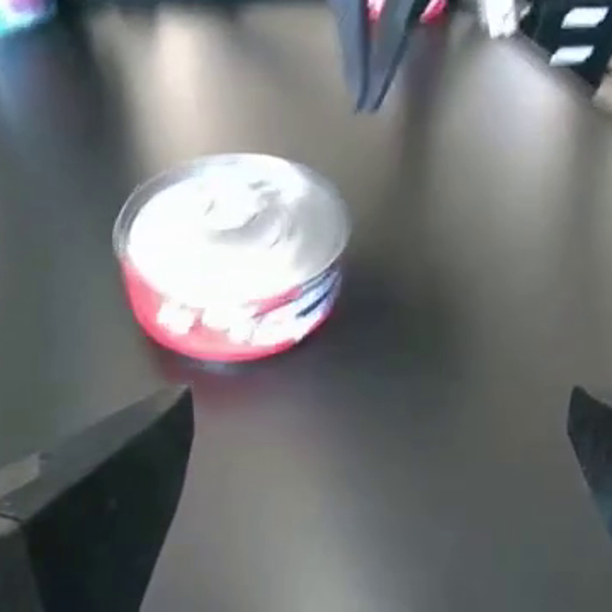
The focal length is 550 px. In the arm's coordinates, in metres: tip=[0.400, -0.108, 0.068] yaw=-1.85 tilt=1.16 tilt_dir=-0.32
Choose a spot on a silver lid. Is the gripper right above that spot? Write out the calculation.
Silver lid: pixel (232, 255)
Going straight down, the gripper lands at: (350, 555)
Error right in the image ≈ -0.043 m
Error up in the image ≈ 0.080 m
Image right, in the arm's axes = (cos(yaw), sin(yaw)) = (cos(-1.85), sin(-1.85)) = (-0.276, -0.961)
Image up, in the arm's axes = (-sin(yaw), cos(yaw)) = (0.961, -0.276)
Move = error right × image right + error up × image up = -0.043 × (-0.276, -0.961) + 0.080 × (0.961, -0.276) = (0.089, 0.019) m
Target = tip + move = (0.400, -0.108) + (0.089, 0.019) = (0.489, -0.089) m
Length of the move = √(0.089² + 0.019²) = 0.091 m
Lined up (within 0.02 m)? 0.091 ≥ 0.02, so no
